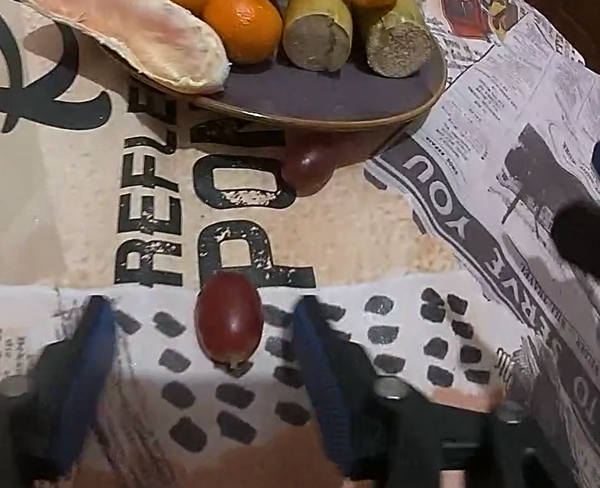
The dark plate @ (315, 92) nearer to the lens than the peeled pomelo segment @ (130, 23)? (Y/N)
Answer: N
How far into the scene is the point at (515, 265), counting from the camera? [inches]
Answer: 7.3 inches
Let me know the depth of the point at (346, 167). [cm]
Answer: 17.6 centimeters
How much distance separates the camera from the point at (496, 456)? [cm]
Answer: 6.5 centimeters
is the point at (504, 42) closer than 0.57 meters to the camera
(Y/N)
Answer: Y
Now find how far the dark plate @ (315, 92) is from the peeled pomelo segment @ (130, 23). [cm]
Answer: 8.6 centimeters
